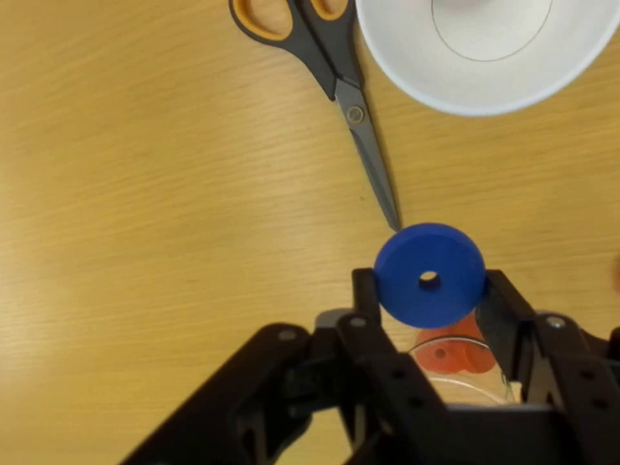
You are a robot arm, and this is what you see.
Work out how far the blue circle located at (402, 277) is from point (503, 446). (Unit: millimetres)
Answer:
73
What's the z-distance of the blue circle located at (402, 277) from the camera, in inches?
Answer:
6.0
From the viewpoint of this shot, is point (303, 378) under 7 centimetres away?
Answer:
no
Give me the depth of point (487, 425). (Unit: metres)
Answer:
0.089
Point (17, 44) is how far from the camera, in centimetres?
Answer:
37.1
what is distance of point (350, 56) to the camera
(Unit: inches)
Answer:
11.0
